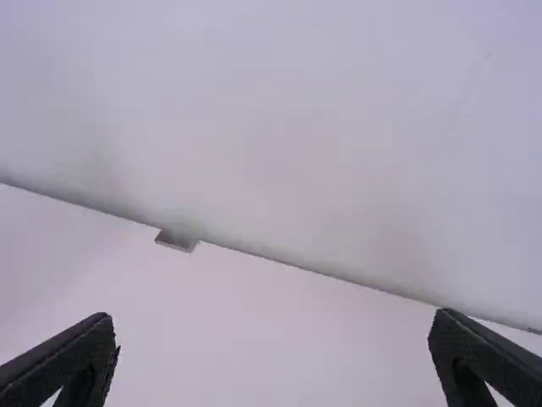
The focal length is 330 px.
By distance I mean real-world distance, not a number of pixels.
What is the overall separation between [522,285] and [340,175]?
12.17 inches

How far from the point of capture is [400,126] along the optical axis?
381mm

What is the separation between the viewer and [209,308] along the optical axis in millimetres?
453

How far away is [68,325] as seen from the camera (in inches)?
15.97

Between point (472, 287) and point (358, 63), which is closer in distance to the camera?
point (358, 63)

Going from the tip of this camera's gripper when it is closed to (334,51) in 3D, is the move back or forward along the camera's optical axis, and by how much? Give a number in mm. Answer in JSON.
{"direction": "forward", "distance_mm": 257}

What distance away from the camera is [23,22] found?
422 millimetres

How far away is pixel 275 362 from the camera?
0.407 m

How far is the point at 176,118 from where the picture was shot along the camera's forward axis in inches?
17.71

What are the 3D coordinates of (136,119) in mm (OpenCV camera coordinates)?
(-191, -124, 466)

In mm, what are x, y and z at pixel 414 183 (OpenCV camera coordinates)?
(180, -30, 418)

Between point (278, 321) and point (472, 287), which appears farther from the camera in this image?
point (472, 287)

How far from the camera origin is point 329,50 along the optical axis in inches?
13.87

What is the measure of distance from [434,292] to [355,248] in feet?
0.482

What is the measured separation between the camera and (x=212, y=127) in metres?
0.444

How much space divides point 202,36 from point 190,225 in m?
0.300

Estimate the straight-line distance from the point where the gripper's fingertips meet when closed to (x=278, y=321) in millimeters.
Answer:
376

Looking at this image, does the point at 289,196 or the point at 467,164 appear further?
the point at 289,196

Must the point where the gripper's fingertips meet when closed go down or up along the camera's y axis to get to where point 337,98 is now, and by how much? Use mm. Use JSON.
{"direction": "up", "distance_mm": 159}

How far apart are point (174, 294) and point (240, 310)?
0.095m

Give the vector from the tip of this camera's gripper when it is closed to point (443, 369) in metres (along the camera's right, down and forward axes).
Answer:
(0.045, 0.009, -0.006)

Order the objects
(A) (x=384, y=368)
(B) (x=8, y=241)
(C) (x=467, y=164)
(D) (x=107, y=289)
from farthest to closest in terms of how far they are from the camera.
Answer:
(B) (x=8, y=241) > (D) (x=107, y=289) > (A) (x=384, y=368) > (C) (x=467, y=164)

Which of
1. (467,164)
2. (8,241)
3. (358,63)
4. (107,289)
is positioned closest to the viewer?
(358,63)

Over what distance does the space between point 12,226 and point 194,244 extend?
28.1cm

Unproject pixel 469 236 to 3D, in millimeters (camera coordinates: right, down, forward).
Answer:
(265, 40, 443)

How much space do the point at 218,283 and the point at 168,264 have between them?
83 mm

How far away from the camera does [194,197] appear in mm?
526
